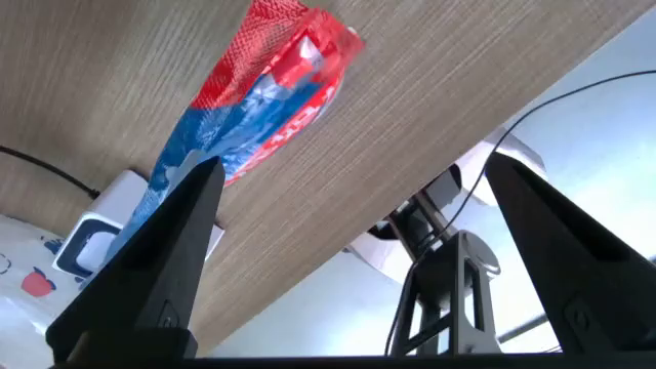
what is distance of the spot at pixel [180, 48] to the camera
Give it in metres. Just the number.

0.238

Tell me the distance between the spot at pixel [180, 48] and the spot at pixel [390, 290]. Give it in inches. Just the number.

56.6

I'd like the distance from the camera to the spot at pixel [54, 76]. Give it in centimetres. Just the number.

25.4

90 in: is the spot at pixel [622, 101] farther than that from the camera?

No.

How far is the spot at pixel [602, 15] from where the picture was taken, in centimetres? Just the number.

21.7

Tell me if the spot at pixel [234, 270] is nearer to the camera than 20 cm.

No.

